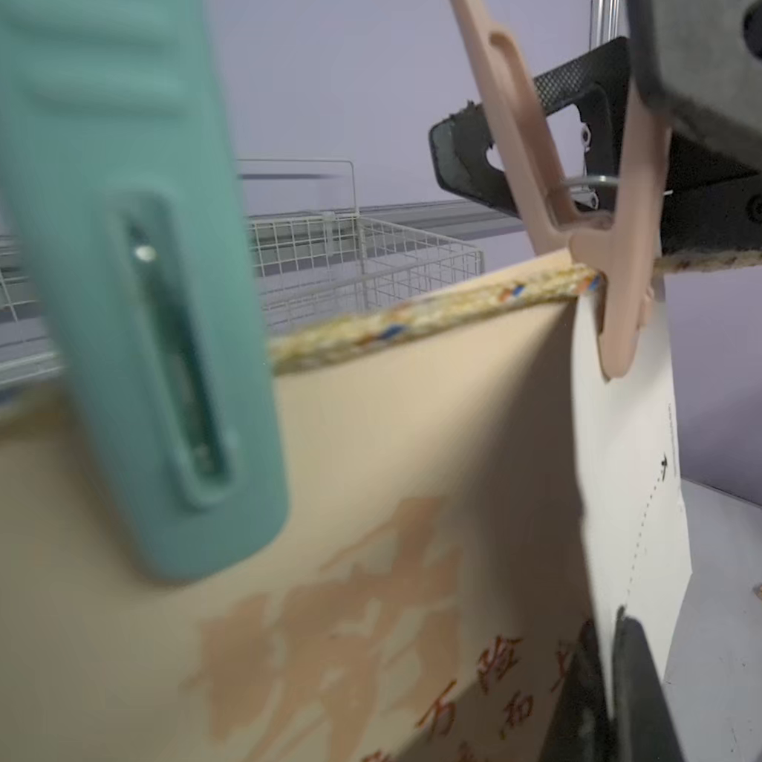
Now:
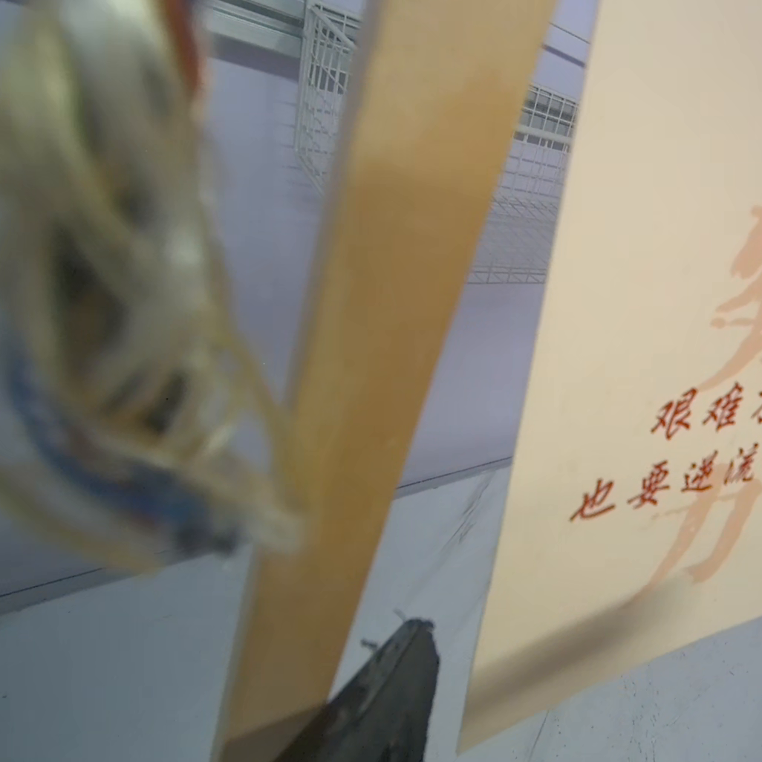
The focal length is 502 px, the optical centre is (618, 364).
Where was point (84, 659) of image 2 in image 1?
out of view
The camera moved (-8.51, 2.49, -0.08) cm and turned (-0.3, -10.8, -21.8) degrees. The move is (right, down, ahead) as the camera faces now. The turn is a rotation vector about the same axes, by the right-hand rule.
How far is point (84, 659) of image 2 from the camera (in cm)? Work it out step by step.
Same point in image 1: out of view, so can't triangulate
Depth by eye ~ 33.0 cm
